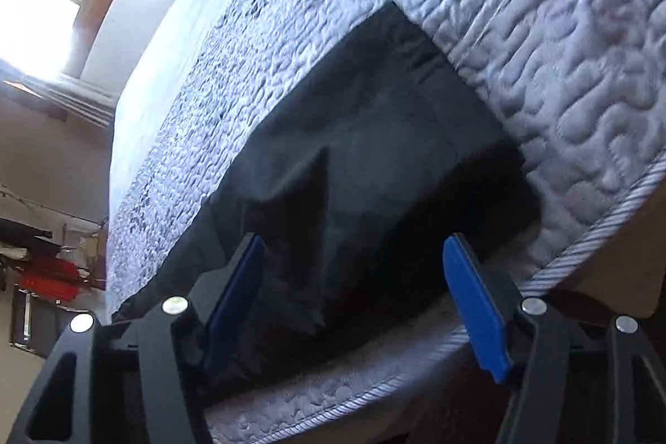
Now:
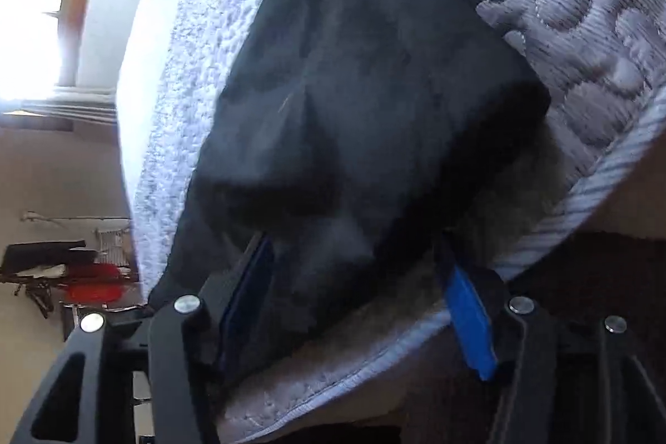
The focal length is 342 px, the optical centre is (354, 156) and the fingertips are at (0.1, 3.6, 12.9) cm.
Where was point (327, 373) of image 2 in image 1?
[325, 396]
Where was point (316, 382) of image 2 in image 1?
[310, 406]
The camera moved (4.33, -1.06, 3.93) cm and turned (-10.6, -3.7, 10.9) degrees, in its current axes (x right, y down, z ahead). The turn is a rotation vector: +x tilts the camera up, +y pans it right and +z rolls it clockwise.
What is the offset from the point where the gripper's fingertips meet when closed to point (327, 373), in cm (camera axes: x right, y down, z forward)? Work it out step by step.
In image 1: (325, 396)
Lens distortion: too large to triangulate
Estimated depth ≈ 20.2 cm
Right of the camera ≈ -1.9 cm
Down from the camera ≈ 15.1 cm
Offset = (right, down, depth) - fingertips = (-1.9, 15.1, 20.2) - (0.1, 3.6, 12.9) = (-2.0, 11.5, 7.3) cm
Between the fingers? no
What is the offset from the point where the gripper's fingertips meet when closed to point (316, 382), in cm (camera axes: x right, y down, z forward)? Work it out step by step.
In image 1: (310, 406)
Lens distortion: too large to triangulate
Estimated depth ≈ 21.6 cm
Right of the camera ≈ -2.9 cm
Down from the camera ≈ 17.1 cm
Offset = (right, down, depth) - fingertips = (-2.9, 17.1, 21.6) - (0.1, 3.6, 12.9) = (-3.0, 13.5, 8.7) cm
Between the fingers? no
